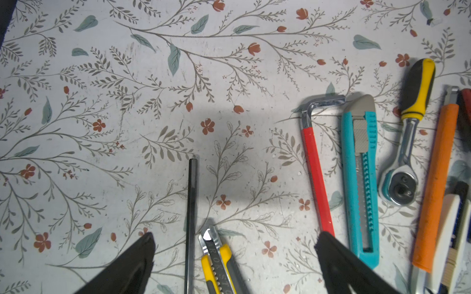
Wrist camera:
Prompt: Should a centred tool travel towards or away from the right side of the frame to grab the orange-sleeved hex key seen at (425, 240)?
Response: Towards

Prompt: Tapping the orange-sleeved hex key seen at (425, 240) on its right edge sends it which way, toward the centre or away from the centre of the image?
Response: Toward the centre

